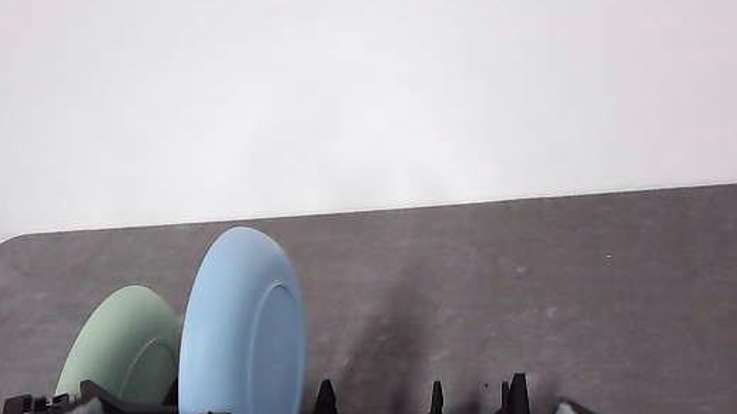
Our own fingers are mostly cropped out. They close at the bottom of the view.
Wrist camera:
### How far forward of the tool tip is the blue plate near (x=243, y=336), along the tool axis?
Around 26.4 cm.

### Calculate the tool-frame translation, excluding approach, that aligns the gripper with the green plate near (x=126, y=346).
Left 15.3 cm and down 14.4 cm.

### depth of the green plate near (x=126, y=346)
Around 48.5 cm.

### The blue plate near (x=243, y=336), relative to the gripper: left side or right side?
Left.

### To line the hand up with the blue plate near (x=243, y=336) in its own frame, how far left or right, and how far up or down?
Left 5.6 cm and down 10.9 cm.

